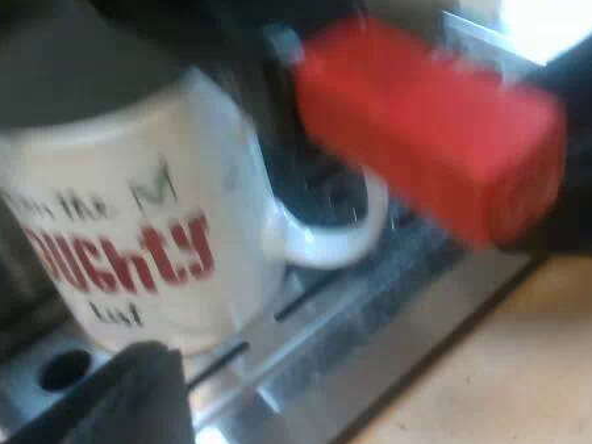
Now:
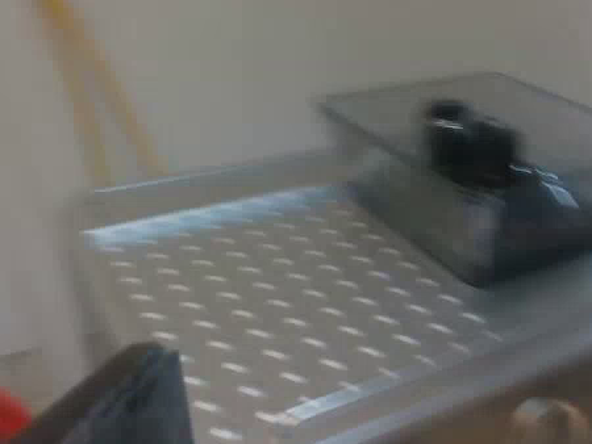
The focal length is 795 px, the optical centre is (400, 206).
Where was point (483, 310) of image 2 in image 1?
out of view
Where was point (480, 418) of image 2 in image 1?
out of view
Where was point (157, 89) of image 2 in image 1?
out of view
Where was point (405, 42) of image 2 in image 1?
out of view
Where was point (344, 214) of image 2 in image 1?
out of view
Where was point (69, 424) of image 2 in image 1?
on the gripper
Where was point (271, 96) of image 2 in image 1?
out of view
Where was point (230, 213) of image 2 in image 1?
out of view
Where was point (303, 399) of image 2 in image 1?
out of view
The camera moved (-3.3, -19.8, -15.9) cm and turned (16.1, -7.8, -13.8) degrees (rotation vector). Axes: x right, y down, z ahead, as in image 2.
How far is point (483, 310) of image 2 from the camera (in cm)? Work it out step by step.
Same point in image 1: out of view, so can't triangulate
Depth by eye ≈ 36.2 cm
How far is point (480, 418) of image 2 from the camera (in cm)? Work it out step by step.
Same point in image 1: out of view, so can't triangulate
Depth by eye ≈ 31.7 cm
